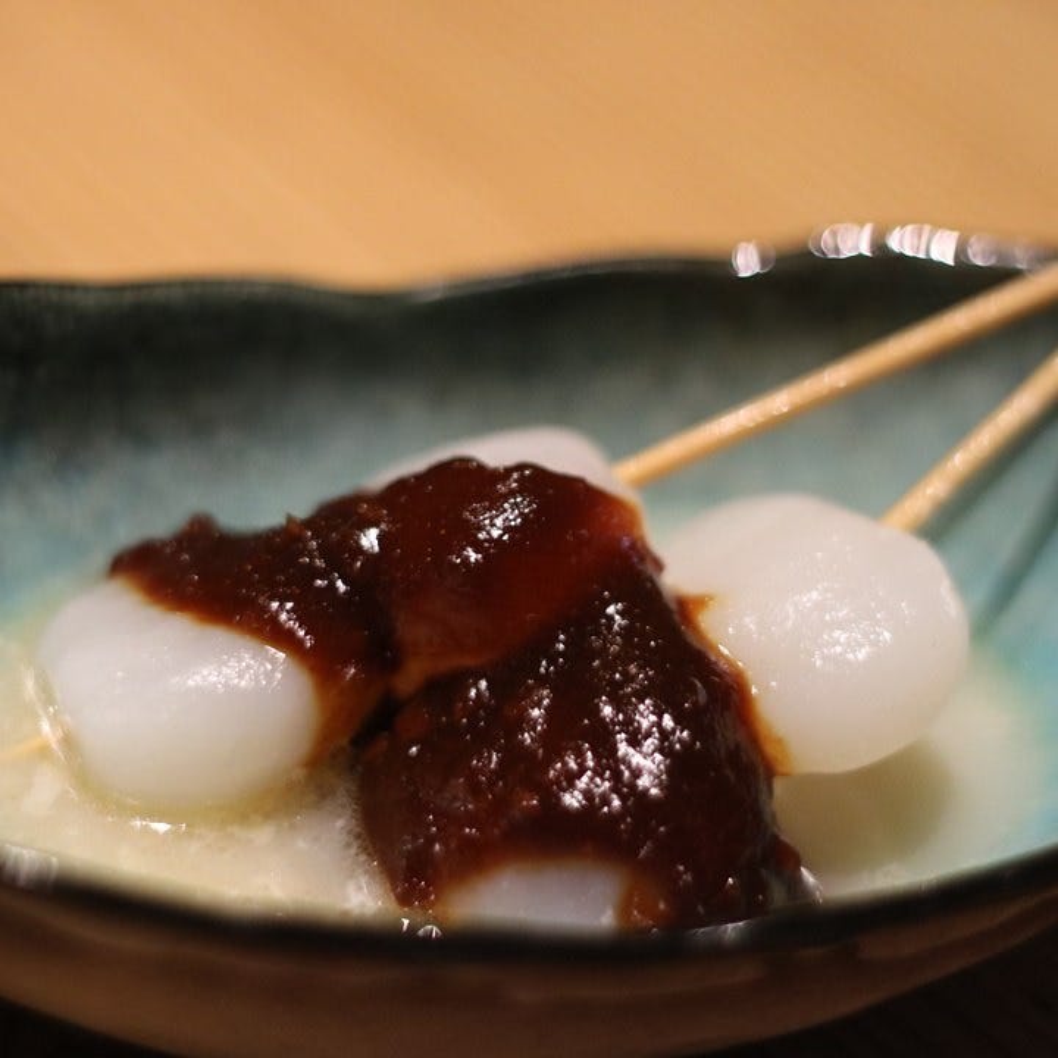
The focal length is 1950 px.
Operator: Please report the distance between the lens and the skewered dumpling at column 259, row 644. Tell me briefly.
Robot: About 0.200 metres.
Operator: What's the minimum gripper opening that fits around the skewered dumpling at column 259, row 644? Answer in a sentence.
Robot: It measures about 0.027 metres.
